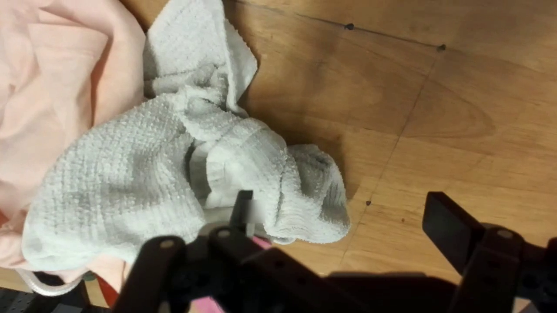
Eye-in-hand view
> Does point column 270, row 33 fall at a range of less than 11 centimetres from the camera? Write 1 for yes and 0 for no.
0
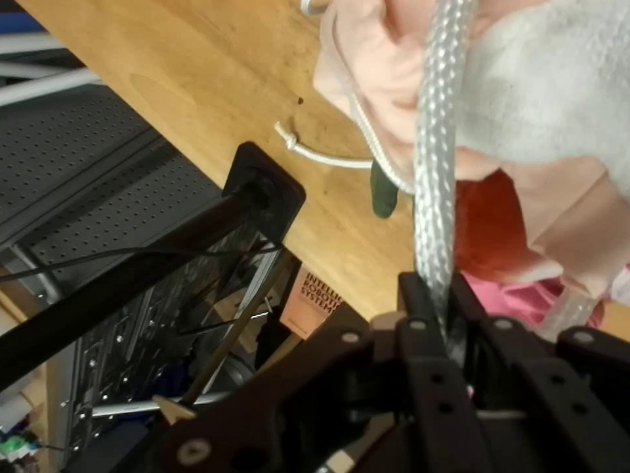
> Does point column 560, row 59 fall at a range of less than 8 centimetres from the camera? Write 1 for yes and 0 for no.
0
